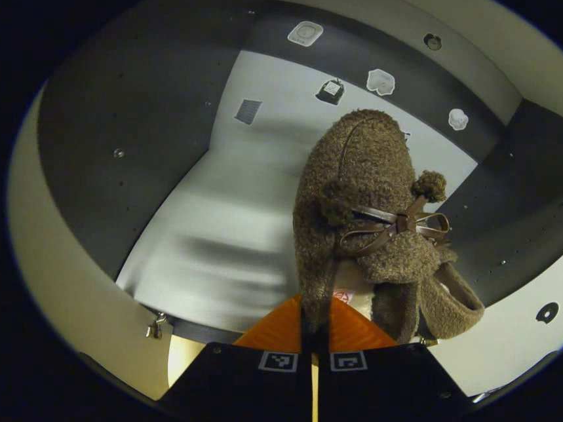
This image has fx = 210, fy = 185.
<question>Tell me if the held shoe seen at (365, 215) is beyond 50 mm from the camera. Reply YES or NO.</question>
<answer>YES</answer>
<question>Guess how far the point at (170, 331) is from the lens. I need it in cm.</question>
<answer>25.8 cm</answer>
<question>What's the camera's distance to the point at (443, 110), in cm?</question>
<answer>22.4 cm</answer>
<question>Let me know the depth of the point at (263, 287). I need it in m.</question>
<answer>0.190 m</answer>
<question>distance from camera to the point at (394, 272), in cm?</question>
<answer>10.8 cm</answer>
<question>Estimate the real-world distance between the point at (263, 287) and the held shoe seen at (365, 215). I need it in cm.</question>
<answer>12.9 cm</answer>
